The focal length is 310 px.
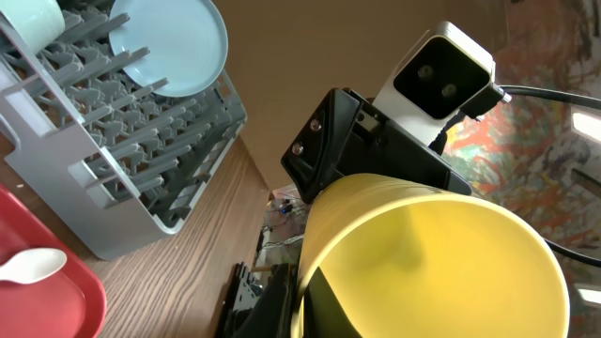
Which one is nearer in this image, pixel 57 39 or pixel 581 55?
pixel 57 39

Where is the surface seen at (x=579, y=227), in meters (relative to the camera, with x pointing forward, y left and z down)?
(1.603, -1.484, 0.308)

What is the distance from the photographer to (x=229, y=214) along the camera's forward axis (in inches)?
28.34

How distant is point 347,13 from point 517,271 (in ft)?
2.692

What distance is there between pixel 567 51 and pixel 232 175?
152.2cm

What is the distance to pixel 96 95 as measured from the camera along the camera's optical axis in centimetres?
43.2

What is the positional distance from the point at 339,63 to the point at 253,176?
1.357ft

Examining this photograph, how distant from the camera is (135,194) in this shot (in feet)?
1.108

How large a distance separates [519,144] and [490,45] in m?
0.921

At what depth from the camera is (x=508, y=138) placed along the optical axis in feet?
4.767

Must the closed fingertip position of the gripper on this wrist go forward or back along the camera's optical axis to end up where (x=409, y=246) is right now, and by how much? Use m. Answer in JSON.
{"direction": "forward", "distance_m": 0.040}

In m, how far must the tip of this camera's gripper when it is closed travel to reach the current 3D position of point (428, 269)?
0.063

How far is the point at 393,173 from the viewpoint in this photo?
0.666 feet

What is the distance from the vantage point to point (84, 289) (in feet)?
1.123

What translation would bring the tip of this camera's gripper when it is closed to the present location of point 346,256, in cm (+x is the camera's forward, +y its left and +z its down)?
(4.7, -2.2, 0.7)

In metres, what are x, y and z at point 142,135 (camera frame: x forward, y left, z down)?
(0.431, 0.226, -0.049)

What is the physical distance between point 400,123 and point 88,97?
0.436m

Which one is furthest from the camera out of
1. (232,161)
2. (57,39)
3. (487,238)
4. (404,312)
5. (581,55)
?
(581,55)

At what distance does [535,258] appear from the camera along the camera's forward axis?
86 millimetres

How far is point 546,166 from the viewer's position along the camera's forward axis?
4.909ft

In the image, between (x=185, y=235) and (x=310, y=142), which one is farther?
(x=185, y=235)

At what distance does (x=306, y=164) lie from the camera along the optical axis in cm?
17.7

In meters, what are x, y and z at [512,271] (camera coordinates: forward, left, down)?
(0.095, -0.067, 0.032)

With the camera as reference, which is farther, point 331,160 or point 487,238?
point 331,160

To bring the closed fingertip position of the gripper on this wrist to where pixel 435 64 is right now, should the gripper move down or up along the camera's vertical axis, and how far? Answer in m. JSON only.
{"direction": "up", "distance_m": 0.095}

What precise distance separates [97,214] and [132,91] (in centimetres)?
26.0

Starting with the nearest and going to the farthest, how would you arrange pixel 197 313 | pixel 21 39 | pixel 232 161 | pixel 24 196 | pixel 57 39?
pixel 21 39, pixel 24 196, pixel 57 39, pixel 197 313, pixel 232 161
